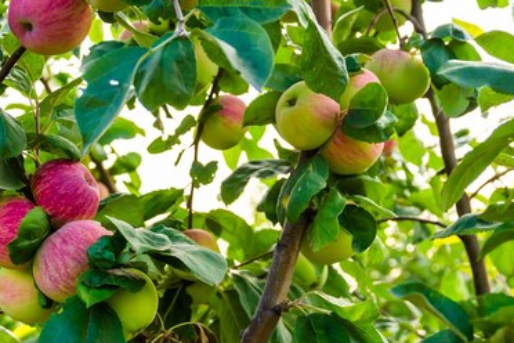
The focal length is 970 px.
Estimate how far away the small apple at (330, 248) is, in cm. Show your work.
Opposite edges: (303, 255), (352, 237)
Real size ≈ 6.7 cm
Size in the image = √((352 − 303)² + (255 − 237)²) = 52 px
Distance from the camera = focal length × real size / size in the image = 970 × 6.7 / 52 = 125.0 cm
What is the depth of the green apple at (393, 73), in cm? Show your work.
Opposite edges: (382, 49), (418, 99)
Real size ≈ 8.0 cm
Size in the image = √((418 − 382)² + (99 − 49)²) = 62 px
Distance from the camera = focal length × real size / size in the image = 970 × 8.0 / 62 = 125.2 cm
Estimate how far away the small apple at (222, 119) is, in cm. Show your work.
Opposite edges: (222, 94), (222, 151)
Real size ≈ 8.0 cm
Size in the image = 151 − 94 = 57 px
Distance from the camera = focal length × real size / size in the image = 970 × 8.0 / 57 = 136.1 cm
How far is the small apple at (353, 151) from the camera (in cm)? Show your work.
Opposite edges: (323, 147), (376, 162)
Real size ≈ 6.5 cm
Size in the image = √((376 − 323)² + (162 − 147)²) = 55 px
Distance from the camera = focal length × real size / size in the image = 970 × 6.5 / 55 = 114.6 cm
